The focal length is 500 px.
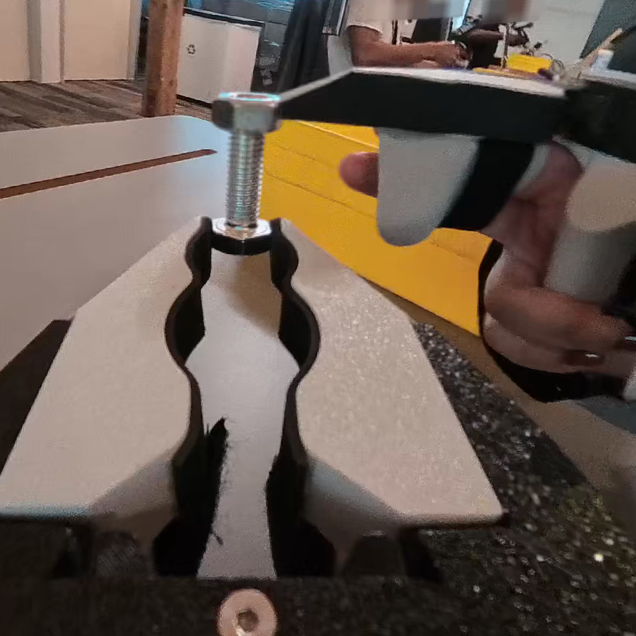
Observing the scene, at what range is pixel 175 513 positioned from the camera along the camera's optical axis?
0.074m

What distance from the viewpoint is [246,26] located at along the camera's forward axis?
4.150 m

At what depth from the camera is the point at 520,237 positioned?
19.8 centimetres

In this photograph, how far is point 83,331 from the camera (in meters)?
0.087

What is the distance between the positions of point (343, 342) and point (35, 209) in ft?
1.247

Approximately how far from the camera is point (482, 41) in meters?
3.015

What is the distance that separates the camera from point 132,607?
51mm

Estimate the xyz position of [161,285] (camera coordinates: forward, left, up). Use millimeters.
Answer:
(100, 33, 7)

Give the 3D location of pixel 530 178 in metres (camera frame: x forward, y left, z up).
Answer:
(0.185, -0.071, 0.050)

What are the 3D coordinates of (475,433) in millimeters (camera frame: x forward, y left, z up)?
(80, -22, -16)

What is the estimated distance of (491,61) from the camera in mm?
3153

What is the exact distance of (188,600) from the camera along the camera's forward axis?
2.06 inches

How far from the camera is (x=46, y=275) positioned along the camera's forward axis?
29.9 cm
